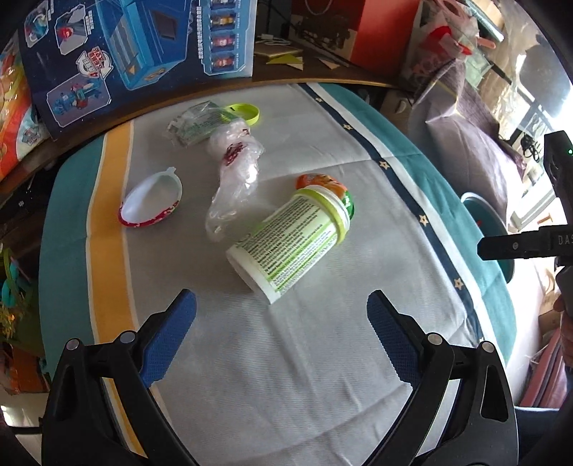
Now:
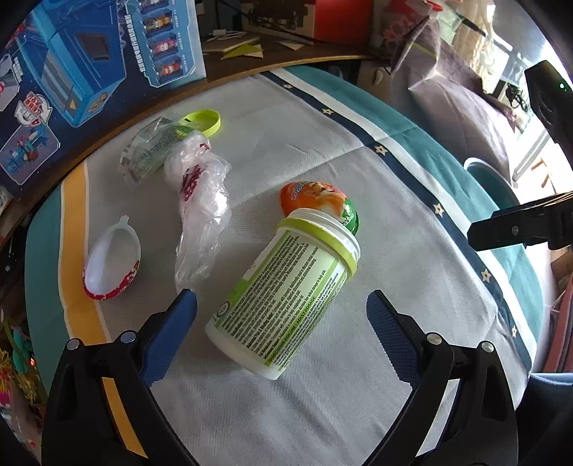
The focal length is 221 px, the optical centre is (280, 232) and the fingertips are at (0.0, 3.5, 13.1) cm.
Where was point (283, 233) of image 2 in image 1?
[296, 197]
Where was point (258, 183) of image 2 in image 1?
[281, 168]
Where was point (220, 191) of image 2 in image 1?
[253, 165]
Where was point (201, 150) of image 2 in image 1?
[243, 133]
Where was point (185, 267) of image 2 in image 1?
[218, 209]
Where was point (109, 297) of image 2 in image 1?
[142, 226]
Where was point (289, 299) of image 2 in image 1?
[294, 236]
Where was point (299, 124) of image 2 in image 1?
[322, 132]
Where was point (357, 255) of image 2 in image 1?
[347, 225]
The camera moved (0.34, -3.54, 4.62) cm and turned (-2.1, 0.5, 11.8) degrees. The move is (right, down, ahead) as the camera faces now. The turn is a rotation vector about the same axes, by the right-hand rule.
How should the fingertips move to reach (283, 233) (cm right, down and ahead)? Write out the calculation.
Same point in image 1: (296, 197)
Lens distortion: small
Corrected for the turn = (296, 197) rotated by (2.1, -0.5, -11.8) degrees = (286, 186)
Disparity in y = 186 - 233 = -47 px
Pixels from centre = 186 - 232 = -46 px
Depth = (focal length * move down - pixels from centre * move ahead) / disparity = (221 * (-3.54) - (-46) * 4.62) / (-47) = (-782.34 - (-212.52)) / (-47) = -569.82 / (-47) = 12.1 cm
Right of the camera = (x - centre x) * depth / focal length = (283 - 280) * 12.1 / 221 = 0.2 cm
Down from the camera = (y - centre y) * depth / focal length = (233 - 232) * 12.1 / 221 = 0.1 cm
Offset = (right, down, depth) - fingertips = (0.2, 0.1, 12.1) - (0.0, 3.5, 13.1) = (0.2, -3.4, -1.0) cm
Between the fingers? no
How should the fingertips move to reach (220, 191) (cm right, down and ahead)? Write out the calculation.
Same point in image 1: (253, 165)
Lens distortion: small
Corrected for the turn = (253, 165) rotated by (2.1, -0.5, -11.8) degrees = (237, 163)
Disparity in y = 163 - 191 = -28 px
Pixels from centre = 163 - 232 = -69 px
Depth = (focal length * move down - pixels from centre * move ahead) / disparity = (221 * (-3.54) - (-69) * 4.62) / (-28) = (-782.34 - (-318.78)) / (-28) = -463.56 / (-28) = 16.6 cm
Right of the camera ≈ -4.6 cm
Down from the camera ≈ -3.2 cm
Offset = (right, down, depth) - fingertips = (-4.6, -3.2, 16.6) - (0.0, 3.5, 13.1) = (-4.6, -6.7, 3.5) cm
Between the fingers? no
